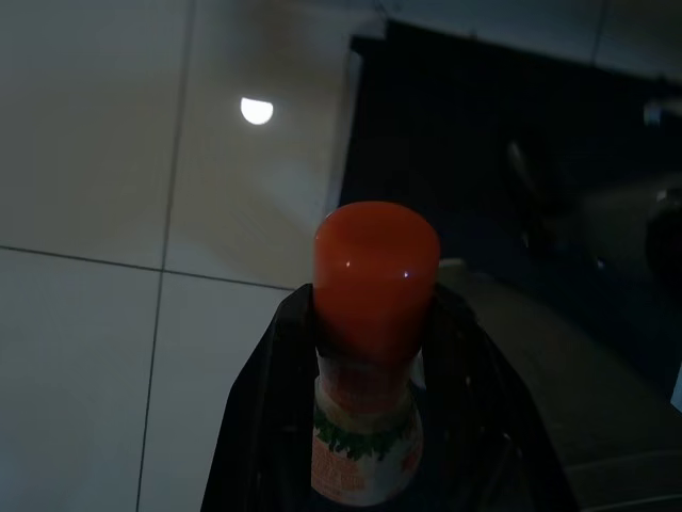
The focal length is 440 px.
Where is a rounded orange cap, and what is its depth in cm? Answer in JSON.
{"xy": [377, 251], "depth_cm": 8.3}
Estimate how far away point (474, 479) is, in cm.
7.2
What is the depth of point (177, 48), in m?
0.584
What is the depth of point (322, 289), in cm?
8.8
